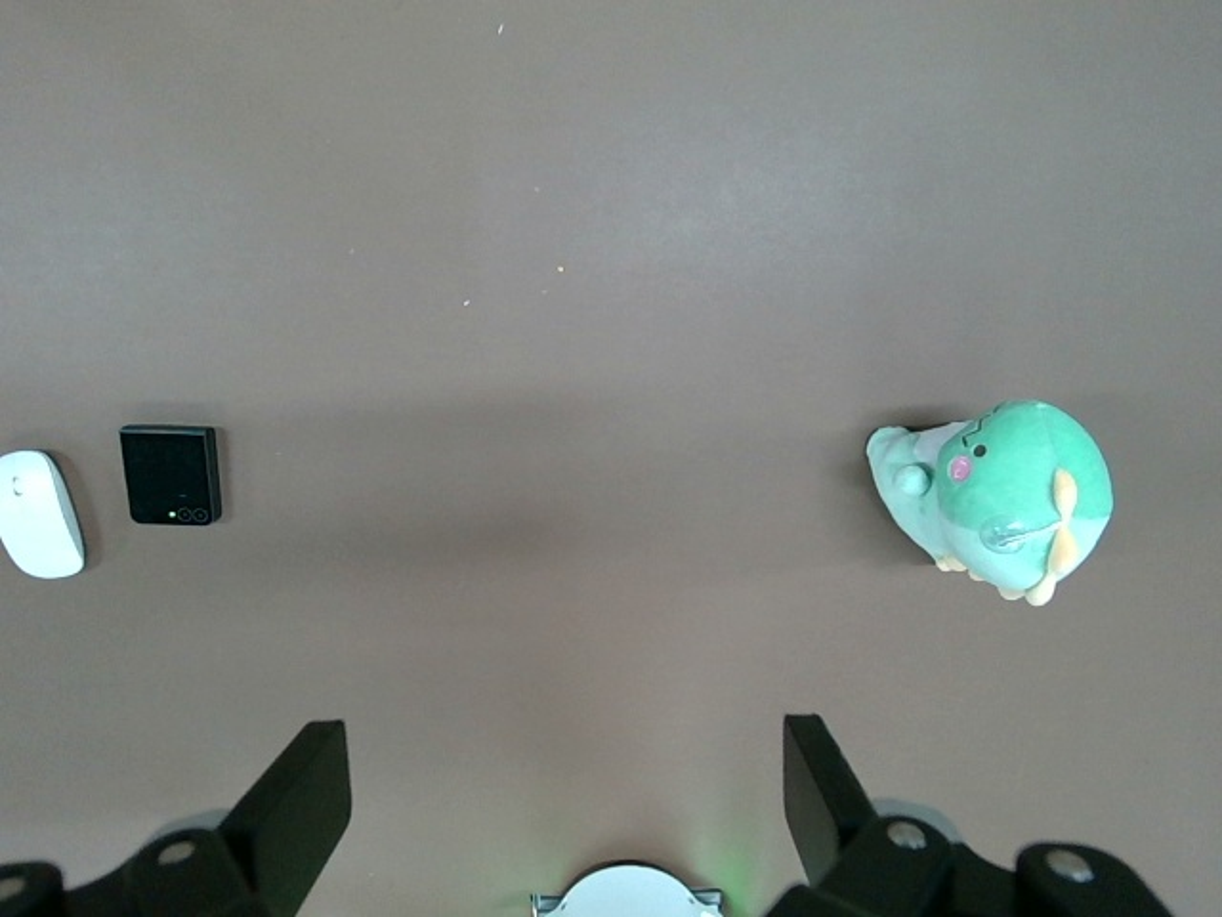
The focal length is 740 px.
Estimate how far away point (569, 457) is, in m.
0.621
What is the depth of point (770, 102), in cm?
55.7
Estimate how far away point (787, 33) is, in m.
0.546
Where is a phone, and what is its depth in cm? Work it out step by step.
Location: (170, 476)
Edge pixels: (170, 426), (170, 524)
Apparent size = 524 - 426 = 98 px
Physical size ≈ 8.5 cm
Depth = focal length · physical size / apparent size = 740 · 8.5 / 98 = 64.2 cm
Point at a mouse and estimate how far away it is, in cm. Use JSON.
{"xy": [41, 512], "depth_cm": 61.2}
